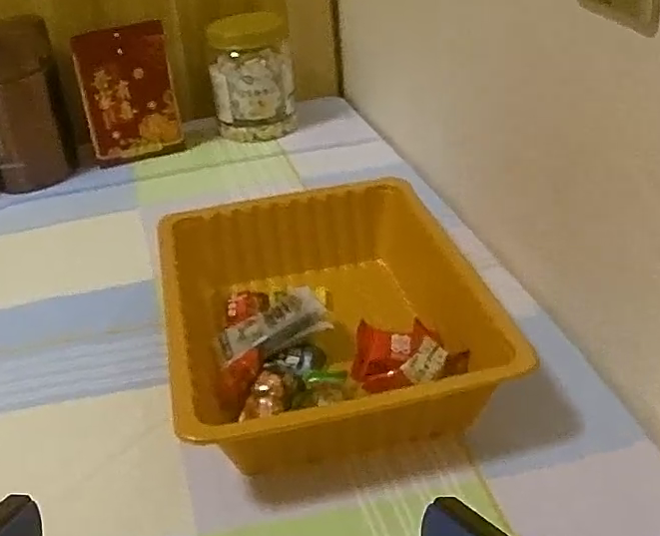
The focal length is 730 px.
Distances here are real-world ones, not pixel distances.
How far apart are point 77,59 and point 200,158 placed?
0.18 meters

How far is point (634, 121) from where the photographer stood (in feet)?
1.41

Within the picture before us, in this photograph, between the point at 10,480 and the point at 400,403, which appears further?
the point at 10,480

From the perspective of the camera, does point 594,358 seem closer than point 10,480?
No

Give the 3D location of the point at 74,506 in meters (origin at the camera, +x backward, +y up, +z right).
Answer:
(-0.434, -0.150, -0.159)

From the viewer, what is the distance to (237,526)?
0.42 metres

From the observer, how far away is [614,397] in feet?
1.63

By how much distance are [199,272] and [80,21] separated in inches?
17.09

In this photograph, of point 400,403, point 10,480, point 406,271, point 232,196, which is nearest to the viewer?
point 400,403

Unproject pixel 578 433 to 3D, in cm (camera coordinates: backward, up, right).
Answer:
(-47.1, -10.6, 16.7)

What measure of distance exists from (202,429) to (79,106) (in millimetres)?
609

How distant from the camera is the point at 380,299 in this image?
1.994 ft

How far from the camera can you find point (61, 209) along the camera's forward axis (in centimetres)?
78.5

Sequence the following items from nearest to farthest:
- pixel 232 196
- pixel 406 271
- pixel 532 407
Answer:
1. pixel 532 407
2. pixel 406 271
3. pixel 232 196

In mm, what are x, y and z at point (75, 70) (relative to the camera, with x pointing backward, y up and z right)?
(-786, 226, -279)

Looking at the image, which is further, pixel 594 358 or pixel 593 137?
pixel 594 358

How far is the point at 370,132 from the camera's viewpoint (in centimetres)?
90.0

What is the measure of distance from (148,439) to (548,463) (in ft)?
0.87

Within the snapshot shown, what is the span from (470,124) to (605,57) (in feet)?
0.73

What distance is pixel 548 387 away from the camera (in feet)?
1.67

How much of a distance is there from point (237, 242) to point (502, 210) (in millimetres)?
227

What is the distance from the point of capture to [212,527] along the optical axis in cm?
42.0

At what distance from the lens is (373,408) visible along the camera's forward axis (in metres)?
0.41
